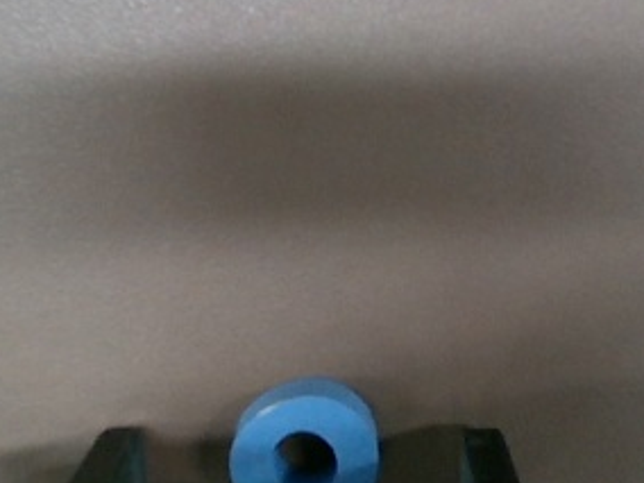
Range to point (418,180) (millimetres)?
From the lens, point (418,180) is about 147 millimetres away.
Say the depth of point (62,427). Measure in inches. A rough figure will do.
Point (62,427) sits 6 inches from the camera.
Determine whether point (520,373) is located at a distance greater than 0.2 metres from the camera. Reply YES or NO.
NO
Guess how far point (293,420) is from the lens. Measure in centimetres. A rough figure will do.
In camera coordinates, point (293,420) has a depth of 15 centimetres.
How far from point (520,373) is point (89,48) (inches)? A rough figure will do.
The distance from point (89,48) to point (520,373) is 4 inches.
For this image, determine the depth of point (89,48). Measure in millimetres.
Point (89,48) lies at roughly 140 millimetres from the camera.
